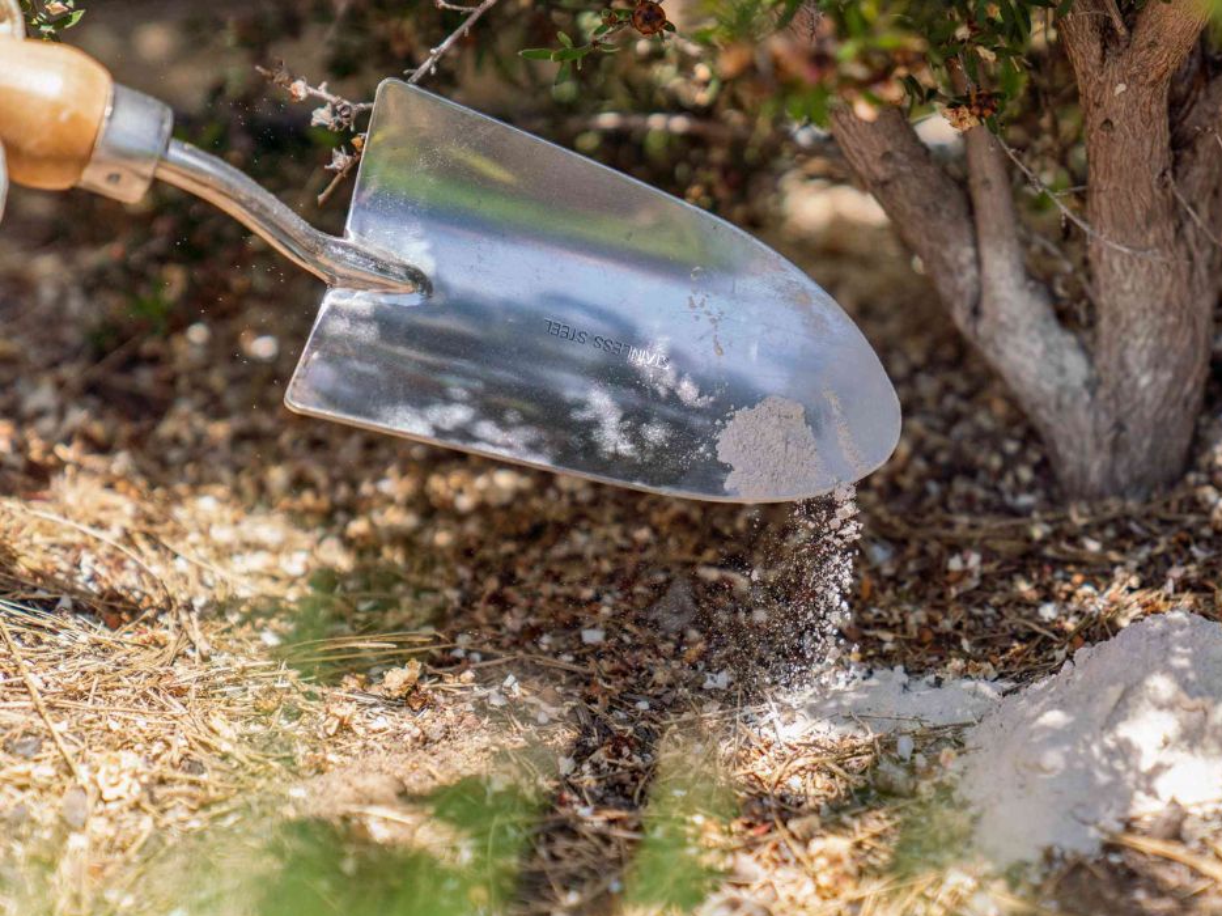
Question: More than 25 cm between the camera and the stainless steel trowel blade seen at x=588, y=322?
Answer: yes

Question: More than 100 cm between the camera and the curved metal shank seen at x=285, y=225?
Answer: no

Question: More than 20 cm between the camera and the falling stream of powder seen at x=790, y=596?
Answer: yes

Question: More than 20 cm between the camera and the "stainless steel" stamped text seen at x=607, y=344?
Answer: yes

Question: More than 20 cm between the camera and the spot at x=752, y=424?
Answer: yes

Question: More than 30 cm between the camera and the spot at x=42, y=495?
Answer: yes

